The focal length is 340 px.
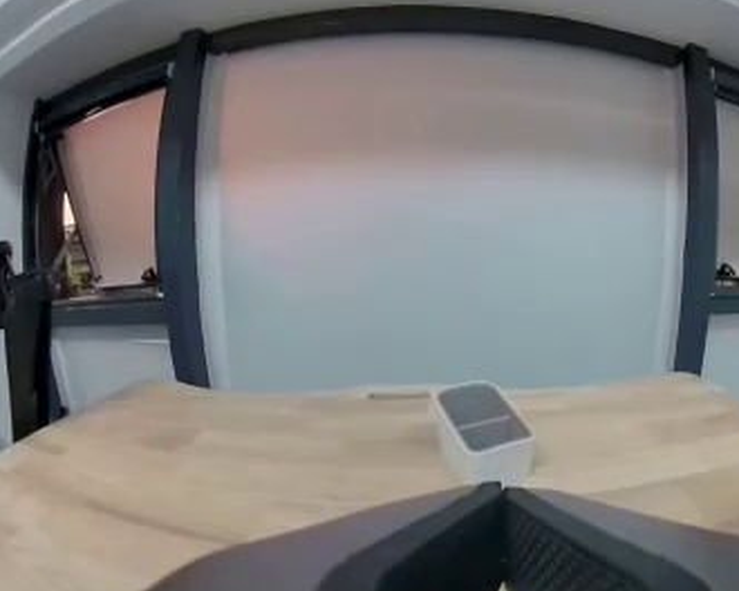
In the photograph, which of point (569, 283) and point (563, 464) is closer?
point (563, 464)

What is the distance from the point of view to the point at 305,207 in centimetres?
108.8

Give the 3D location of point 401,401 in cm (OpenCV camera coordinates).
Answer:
(5.4, 20.1, 62.8)

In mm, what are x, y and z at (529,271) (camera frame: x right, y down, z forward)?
(481, -80, 953)

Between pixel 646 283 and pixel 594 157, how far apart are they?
46.4cm

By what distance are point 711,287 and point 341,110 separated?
4.425ft

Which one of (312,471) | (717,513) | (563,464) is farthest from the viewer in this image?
(312,471)

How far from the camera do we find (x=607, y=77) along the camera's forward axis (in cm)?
82.5

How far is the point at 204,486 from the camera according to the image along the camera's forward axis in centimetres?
41.2

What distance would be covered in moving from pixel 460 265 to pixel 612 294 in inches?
20.55

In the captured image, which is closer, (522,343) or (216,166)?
(522,343)

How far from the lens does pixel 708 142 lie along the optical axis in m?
0.689

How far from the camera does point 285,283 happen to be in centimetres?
112.8

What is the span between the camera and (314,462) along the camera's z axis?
454 millimetres

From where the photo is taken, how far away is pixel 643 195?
2.759 ft

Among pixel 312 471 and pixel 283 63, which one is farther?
pixel 283 63

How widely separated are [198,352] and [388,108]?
38.71 inches

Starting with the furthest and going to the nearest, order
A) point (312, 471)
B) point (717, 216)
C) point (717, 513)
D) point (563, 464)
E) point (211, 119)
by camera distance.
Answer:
point (211, 119)
point (717, 216)
point (312, 471)
point (563, 464)
point (717, 513)

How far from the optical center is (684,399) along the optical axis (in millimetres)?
432

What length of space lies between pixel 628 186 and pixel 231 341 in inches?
56.09

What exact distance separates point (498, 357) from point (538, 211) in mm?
483

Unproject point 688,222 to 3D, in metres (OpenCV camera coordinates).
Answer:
(1.017, -0.279, 0.772)

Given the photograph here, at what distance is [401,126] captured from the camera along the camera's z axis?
99.6 centimetres
